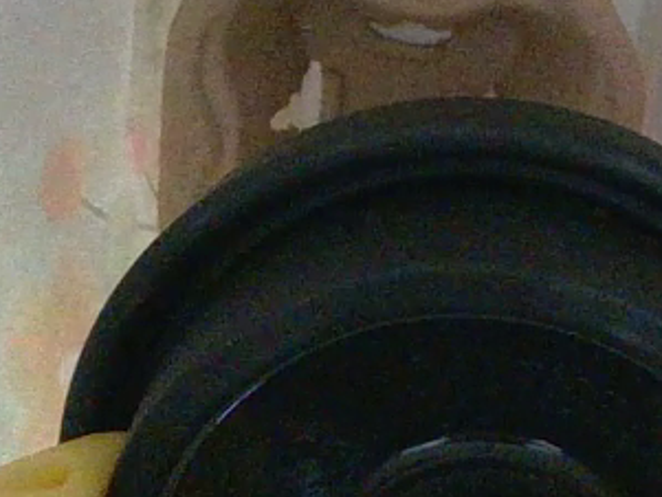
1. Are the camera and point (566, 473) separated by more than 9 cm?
No
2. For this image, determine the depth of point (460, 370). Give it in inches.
2.9 in
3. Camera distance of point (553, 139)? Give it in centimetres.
8.0 cm
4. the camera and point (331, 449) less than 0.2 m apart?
Yes
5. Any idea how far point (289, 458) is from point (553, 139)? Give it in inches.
1.5 in
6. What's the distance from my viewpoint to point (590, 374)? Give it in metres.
0.072 m
